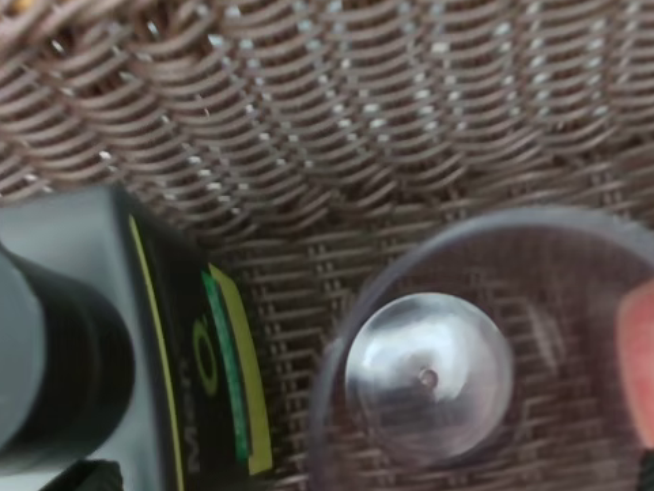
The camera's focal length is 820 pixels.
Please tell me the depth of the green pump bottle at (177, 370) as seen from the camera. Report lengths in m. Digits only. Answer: 0.150
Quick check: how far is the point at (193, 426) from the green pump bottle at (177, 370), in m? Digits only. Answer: 0.012
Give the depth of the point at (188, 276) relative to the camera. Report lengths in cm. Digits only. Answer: 17.3
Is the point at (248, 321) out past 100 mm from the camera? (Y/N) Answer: Y
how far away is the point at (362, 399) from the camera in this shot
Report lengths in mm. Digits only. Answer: 230
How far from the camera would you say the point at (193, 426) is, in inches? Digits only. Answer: 6.1
